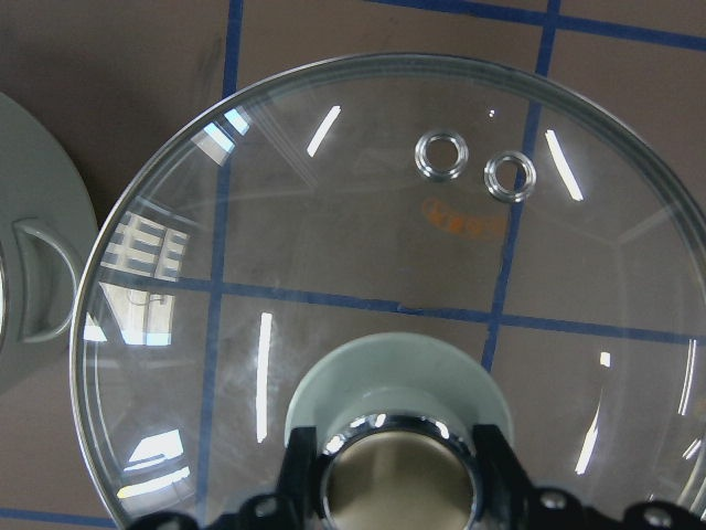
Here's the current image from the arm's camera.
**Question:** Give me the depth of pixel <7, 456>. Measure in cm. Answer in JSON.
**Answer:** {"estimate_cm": 45.2}

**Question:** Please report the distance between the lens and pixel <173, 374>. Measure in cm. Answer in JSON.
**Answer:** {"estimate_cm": 22.1}

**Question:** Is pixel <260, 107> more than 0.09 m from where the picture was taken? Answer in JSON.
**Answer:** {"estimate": true}

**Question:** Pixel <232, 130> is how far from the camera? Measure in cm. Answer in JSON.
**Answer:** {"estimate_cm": 18.4}

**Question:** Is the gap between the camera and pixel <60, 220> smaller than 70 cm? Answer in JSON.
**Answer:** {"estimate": true}

